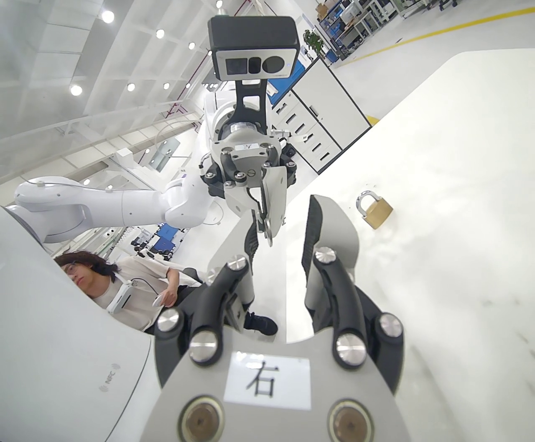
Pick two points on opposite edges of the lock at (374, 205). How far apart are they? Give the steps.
True span ≈ 4.1 cm
Edge pixels: (362, 217), (382, 198)
Apparent span = √((382 − 362)² + (217 − 198)²) = 28 px
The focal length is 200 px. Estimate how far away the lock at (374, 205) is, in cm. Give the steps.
Distance = focal length × true span / apparent span = 200 × 4.1 / 28 = 29.3 cm
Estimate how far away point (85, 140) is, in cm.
421.1
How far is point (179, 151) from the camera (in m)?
5.836
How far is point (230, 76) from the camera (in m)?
0.166
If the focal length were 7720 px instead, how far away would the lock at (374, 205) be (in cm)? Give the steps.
Distance = focal length × true span / apparent span = 7720 × 4.1 / 28 = 1130.4 cm
